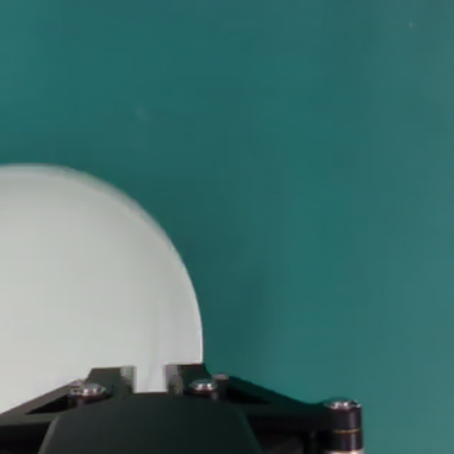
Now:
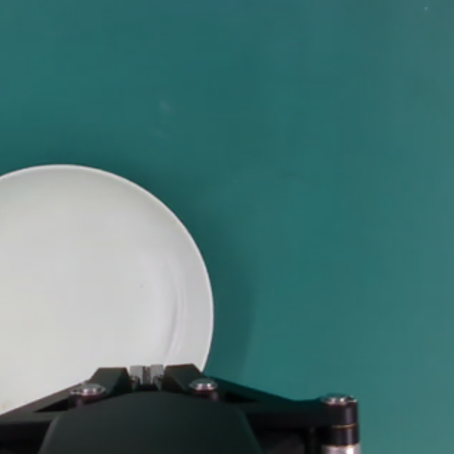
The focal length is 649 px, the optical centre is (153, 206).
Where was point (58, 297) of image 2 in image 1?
[18, 319]
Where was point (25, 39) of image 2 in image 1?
out of view
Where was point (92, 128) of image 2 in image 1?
[61, 132]
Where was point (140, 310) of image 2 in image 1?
[111, 334]
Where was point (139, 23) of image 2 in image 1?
[112, 22]
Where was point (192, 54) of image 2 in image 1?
[169, 55]
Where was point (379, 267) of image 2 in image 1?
[374, 286]
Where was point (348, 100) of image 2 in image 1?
[333, 107]
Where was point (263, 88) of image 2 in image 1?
[244, 93]
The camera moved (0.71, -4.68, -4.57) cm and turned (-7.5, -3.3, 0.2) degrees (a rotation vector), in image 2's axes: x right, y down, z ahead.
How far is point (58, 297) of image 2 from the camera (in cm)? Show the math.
In image 1: (18, 319)
Lens distortion: small
Without the rotation = (18, 319) rotated by (7.5, 3.3, -0.2) degrees = (58, 233)
Shift in y = 233 − 297 = -64 px
Pixels from centre = 233 − 206 = 27 px
Depth = (focal length × move down − pixels from centre × move ahead) ÷ shift = (649 × (-4.68) − 27 × (-4.57)) ÷ (-64) = (-3037.32 − (-123.39)) ÷ (-64) = -2913.93 ÷ (-64) = 45.5 cm
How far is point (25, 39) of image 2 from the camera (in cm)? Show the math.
In image 1: out of view, so can't triangulate
Depth ≈ 44.4 cm
